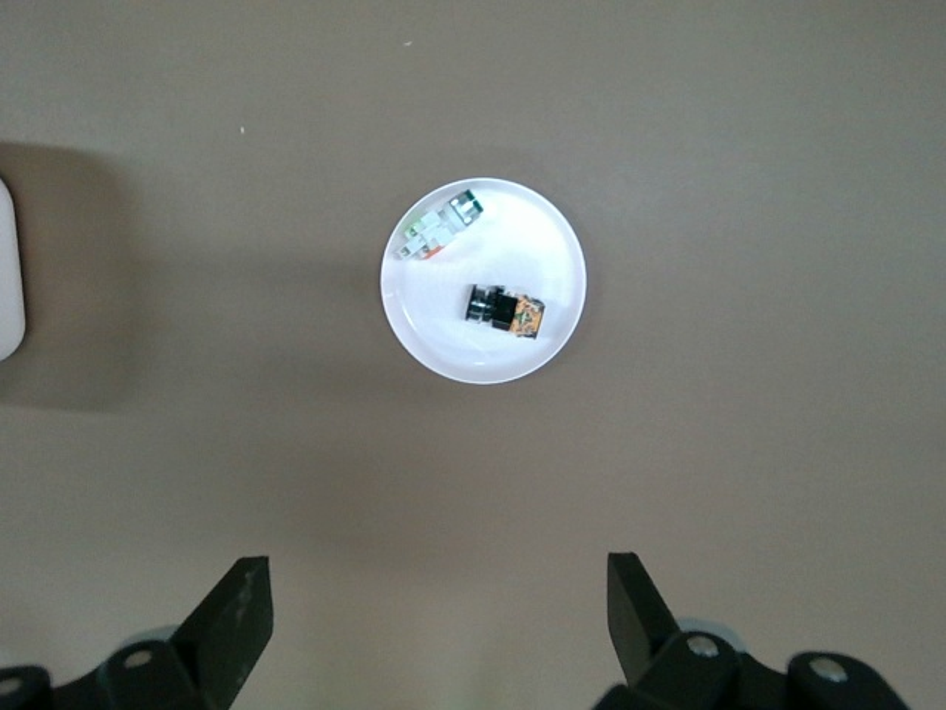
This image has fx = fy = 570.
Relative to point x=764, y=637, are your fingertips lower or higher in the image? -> higher
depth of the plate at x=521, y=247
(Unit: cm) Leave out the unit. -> 51.7
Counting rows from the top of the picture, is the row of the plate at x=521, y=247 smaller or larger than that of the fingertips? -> smaller
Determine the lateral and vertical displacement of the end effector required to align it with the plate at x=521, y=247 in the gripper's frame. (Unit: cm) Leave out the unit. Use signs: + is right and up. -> [5.4, 11.7]
